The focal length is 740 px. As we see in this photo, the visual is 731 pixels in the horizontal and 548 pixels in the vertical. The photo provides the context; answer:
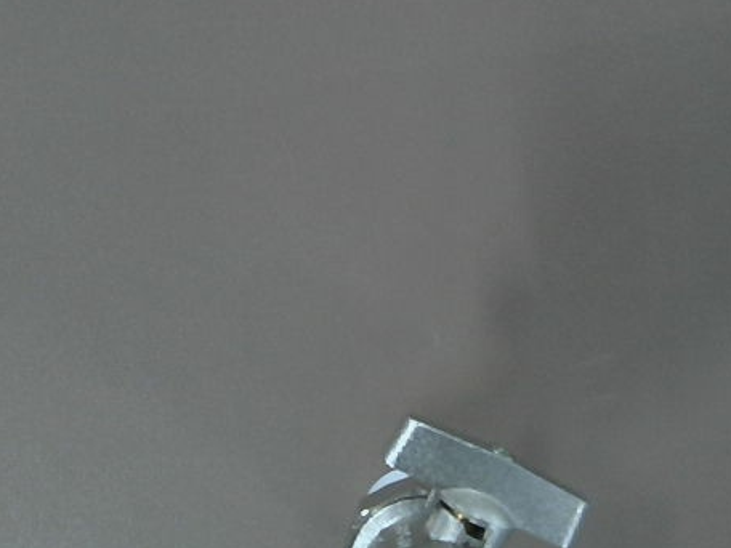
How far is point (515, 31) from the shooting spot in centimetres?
21.2

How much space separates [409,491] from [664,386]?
0.084 m

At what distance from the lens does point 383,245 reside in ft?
0.721

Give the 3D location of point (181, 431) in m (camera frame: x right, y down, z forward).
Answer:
(-0.056, 0.048, 0.227)

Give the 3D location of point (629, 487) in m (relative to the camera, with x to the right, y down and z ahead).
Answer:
(0.081, 0.066, 0.226)

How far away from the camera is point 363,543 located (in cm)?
19.2

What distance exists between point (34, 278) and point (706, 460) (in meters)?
0.210

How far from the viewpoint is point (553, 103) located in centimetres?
21.4

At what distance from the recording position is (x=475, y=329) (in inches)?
8.73

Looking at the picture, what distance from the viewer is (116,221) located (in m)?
0.220

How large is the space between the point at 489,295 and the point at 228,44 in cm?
10.5

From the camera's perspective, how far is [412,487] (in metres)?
0.205

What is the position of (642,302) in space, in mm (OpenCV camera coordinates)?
(82, 8, 220)

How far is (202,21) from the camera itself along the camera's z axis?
0.214m

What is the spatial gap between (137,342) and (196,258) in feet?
0.102

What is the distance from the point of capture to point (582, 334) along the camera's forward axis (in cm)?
22.1

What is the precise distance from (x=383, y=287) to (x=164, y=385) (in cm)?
7.3

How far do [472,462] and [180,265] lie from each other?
0.340 feet
